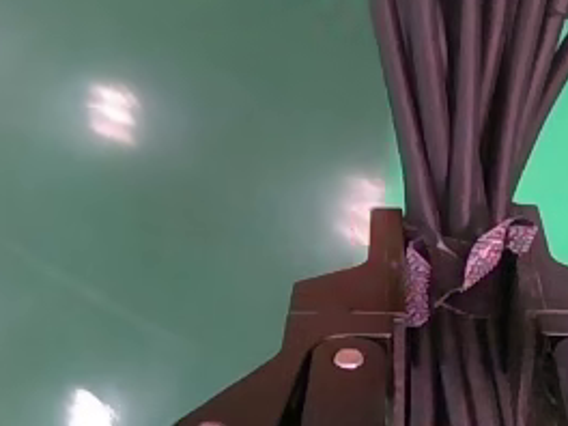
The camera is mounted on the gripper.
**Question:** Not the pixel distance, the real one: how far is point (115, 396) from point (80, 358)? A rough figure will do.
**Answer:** Around 36 mm.

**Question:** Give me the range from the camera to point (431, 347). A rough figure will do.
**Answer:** Around 150 mm.

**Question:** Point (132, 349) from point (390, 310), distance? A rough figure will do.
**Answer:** Around 432 mm.

